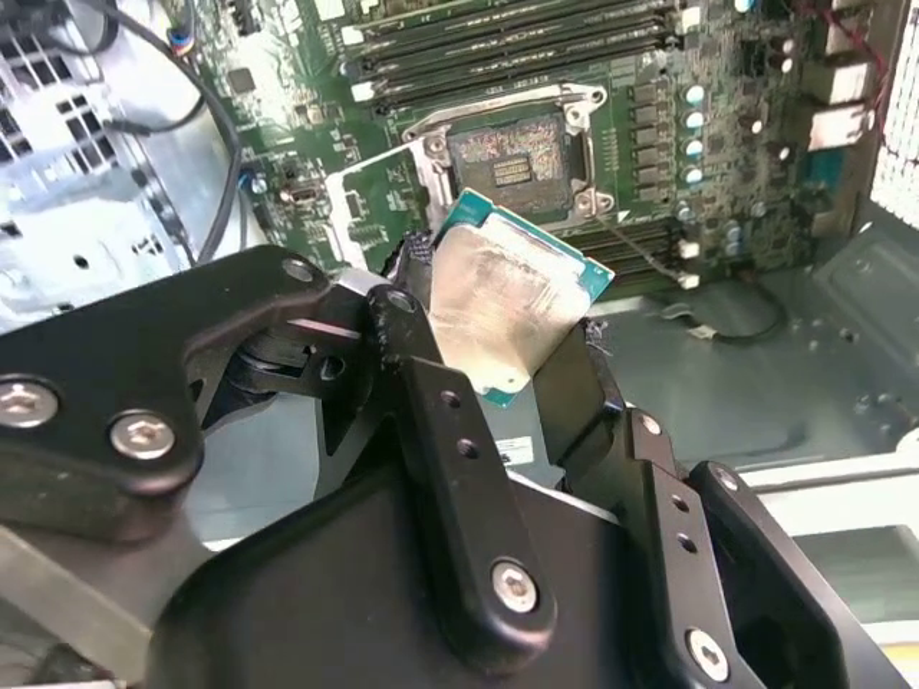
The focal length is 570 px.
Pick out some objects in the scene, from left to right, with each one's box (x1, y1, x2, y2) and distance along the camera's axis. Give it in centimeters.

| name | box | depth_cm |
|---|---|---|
| black cable | [39, 0, 119, 57] | 25.4 |
| black cable | [105, 96, 207, 136] | 29.7 |
| green motherboard | [197, 0, 839, 294] | 28.4 |
| black RAM slot | [360, 0, 652, 60] | 25.8 |
| black RAM slot | [366, 14, 665, 80] | 26.0 |
| black RAM slot | [372, 30, 672, 113] | 27.7 |
| metal CPU socket | [447, 112, 574, 217] | 29.6 |
| black cable | [662, 276, 790, 346] | 30.8 |

